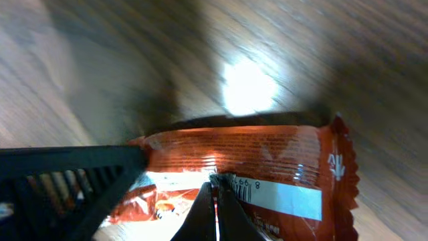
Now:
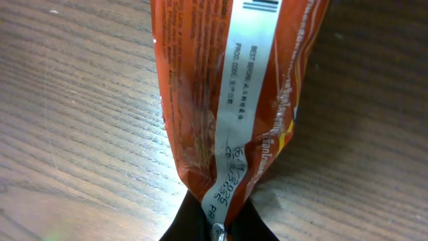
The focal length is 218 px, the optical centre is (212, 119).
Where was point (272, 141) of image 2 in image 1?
moved
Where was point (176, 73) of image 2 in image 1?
moved
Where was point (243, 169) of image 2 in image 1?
moved
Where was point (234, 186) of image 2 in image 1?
moved
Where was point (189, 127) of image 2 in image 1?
moved
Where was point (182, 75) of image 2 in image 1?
moved
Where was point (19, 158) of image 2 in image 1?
[202, 78]
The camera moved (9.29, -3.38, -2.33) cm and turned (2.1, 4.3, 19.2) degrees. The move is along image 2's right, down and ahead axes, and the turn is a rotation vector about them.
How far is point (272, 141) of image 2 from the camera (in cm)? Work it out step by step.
In image 1: it moved, so can't triangulate
Depth ≈ 6.4 cm
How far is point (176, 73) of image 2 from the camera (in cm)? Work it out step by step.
In image 1: it moved, so can't triangulate
Depth ≈ 6.0 cm
